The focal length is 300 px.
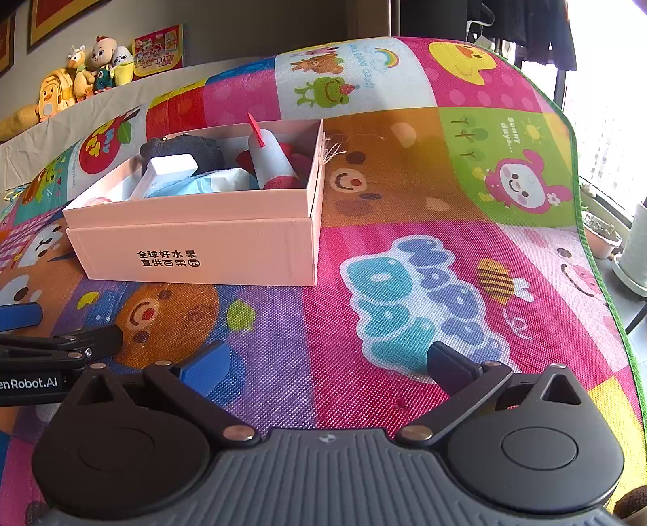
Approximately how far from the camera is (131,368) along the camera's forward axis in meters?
0.141

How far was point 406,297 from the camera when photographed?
188 millimetres

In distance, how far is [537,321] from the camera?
16.8cm

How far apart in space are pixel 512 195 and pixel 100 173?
59.1 cm

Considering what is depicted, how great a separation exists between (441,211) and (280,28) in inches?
42.16

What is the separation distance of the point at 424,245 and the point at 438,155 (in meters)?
0.171

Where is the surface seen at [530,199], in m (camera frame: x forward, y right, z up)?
(0.311, 0.258, 0.093)

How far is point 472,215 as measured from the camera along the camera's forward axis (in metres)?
0.281

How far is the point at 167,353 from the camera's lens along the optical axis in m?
0.152

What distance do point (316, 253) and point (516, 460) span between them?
168 mm

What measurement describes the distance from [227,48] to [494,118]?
1048 mm

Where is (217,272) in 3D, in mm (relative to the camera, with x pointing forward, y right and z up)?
(188, -71, 0)

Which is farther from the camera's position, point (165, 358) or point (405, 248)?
point (405, 248)

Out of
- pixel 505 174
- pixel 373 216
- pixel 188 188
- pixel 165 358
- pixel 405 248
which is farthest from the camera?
pixel 505 174

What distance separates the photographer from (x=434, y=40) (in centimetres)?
36.4

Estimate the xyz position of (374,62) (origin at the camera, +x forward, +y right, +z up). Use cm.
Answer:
(33.1, 6.3, 28.3)

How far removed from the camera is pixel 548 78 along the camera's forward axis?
5.222 feet

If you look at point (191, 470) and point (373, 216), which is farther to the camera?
point (373, 216)

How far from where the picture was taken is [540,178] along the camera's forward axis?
31.9cm

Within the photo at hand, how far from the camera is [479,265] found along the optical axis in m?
0.216

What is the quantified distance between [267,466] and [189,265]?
16.5 centimetres

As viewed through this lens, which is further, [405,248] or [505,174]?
[505,174]

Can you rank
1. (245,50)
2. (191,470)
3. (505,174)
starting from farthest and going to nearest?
1. (245,50)
2. (505,174)
3. (191,470)
